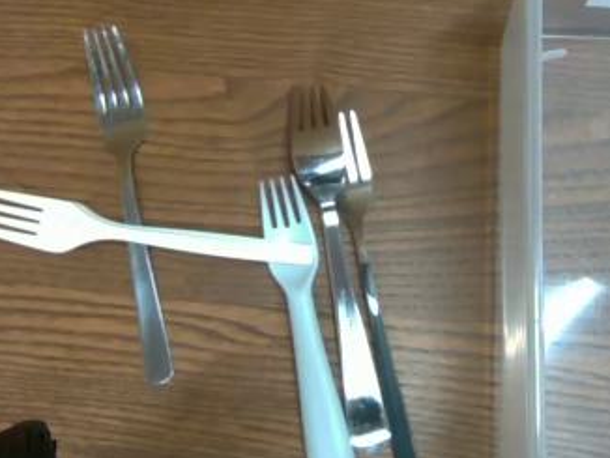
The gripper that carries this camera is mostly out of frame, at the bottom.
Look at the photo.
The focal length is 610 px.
**The white plastic fork @ <51, 225> — how far ahead of the fingertips along the approach axis?
(A) 32.1 in
(B) 63.9 in
(C) 16.1 in
(D) 8.1 in**
(D)

**Is the gripper currently to the right of the white plastic fork @ <51, 225>, so that it must move left?
(A) Yes
(B) No**
(A)

